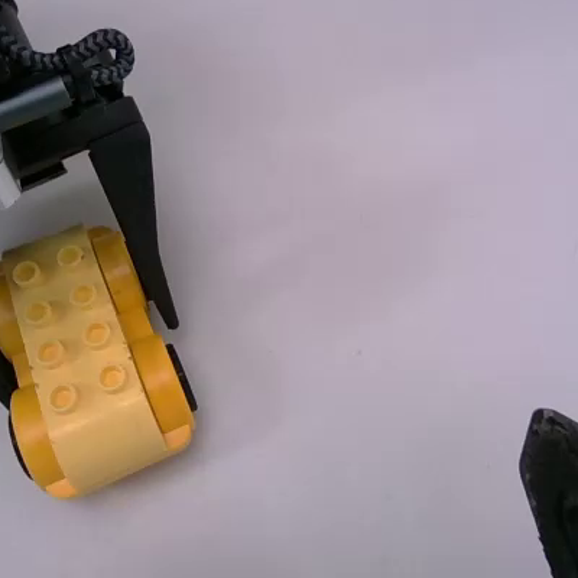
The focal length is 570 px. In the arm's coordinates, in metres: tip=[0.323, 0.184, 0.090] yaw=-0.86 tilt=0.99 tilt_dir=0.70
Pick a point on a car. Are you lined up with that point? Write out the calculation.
Car: pixel (91, 354)
Spot straight below the gripper: (247, 515)
Error right in the image: about -0.053 m
Error up in the image: about 0.046 m
Image right, in the arm's axes = (cos(yaw), sin(yaw)) = (cos(-0.86), sin(-0.86)) = (0.652, -0.758)
Image up, in the arm's axes = (-sin(yaw), cos(yaw)) = (0.758, 0.652)
Move = error right * image right + error up * image up = -0.053 * (0.652, -0.758) + 0.046 * (0.758, 0.652) = (0.000, 0.070) m
New position = tip + move = (0.323, 0.184) + (0.000, 0.070) = (0.323, 0.254) m
Length of the move = sqrt(0.000^2 + 0.070^2) = 0.070 m
Lined up (within 0.02 m)? 0.070 >= 0.02, so no
